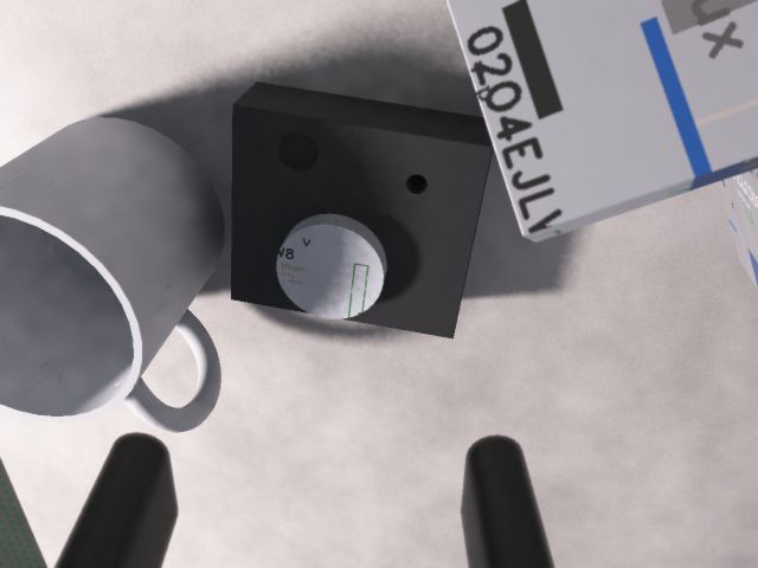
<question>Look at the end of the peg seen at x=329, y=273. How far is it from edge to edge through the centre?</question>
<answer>4 centimeters.</answer>
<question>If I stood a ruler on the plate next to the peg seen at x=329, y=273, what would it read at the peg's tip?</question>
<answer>1 centimeter.</answer>
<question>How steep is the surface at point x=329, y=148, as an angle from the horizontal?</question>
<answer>0 deg.</answer>
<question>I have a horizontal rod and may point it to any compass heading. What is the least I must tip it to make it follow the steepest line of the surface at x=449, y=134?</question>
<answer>88 deg.</answer>
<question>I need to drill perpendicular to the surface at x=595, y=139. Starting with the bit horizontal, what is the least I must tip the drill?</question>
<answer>57 deg.</answer>
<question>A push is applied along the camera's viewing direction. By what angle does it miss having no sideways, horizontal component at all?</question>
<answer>32 deg.</answer>
